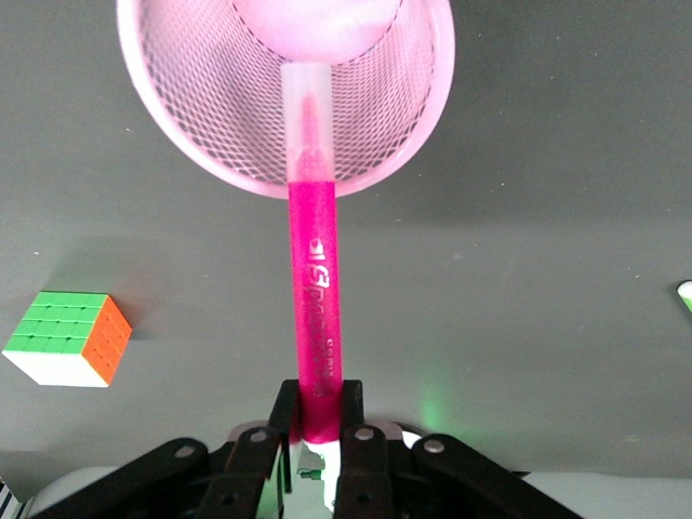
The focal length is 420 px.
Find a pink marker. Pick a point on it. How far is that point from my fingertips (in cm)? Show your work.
Where the fingertips would meet: pixel (323, 422), depth ~ 16.4 cm
Pink marker: pixel (306, 81), depth ~ 12.1 cm
Ahead = object depth - fingertip depth = 12.1 - 16.4 = -4.3 cm
Right of the fingertips ~ -0.2 cm
Down from the fingertips ~ -11.5 cm
Straight-line distance = sqrt(ahead**2 + right**2 + down**2) = sqrt((-4.3)**2 + (-0.2)**2 + (-11.5)**2) = 12.3 cm
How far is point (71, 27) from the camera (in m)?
0.197
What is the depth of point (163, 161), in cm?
25.5
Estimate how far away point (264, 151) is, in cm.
14.9
